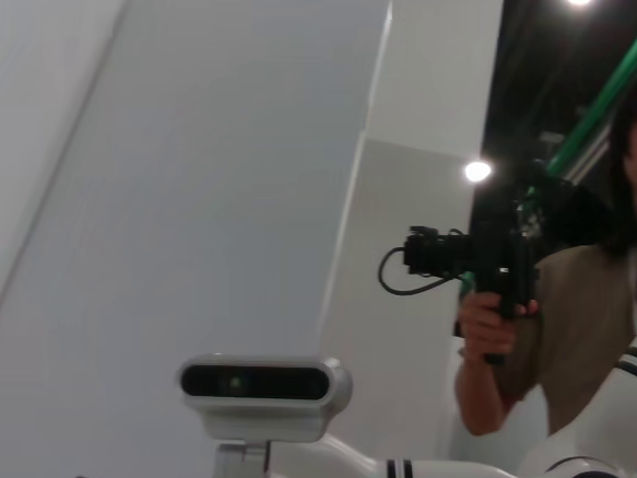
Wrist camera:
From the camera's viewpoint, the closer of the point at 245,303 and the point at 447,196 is the point at 245,303.
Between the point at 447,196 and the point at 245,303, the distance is 102.7 cm.
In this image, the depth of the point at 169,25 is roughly 89.4 cm.
